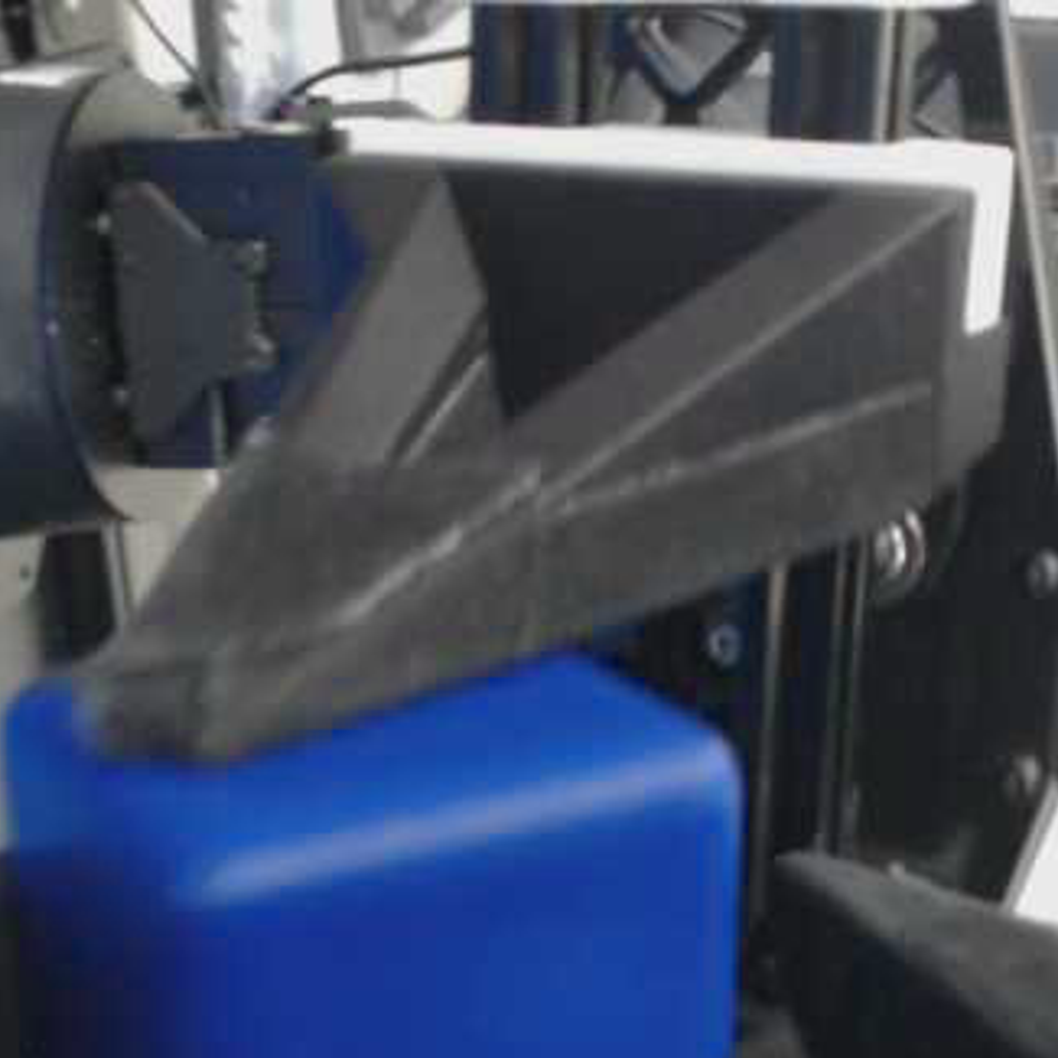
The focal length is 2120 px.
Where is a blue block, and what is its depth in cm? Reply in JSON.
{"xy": [382, 984], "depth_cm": 12.5}
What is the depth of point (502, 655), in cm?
14.5
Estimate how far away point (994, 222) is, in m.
0.18
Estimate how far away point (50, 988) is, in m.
0.14
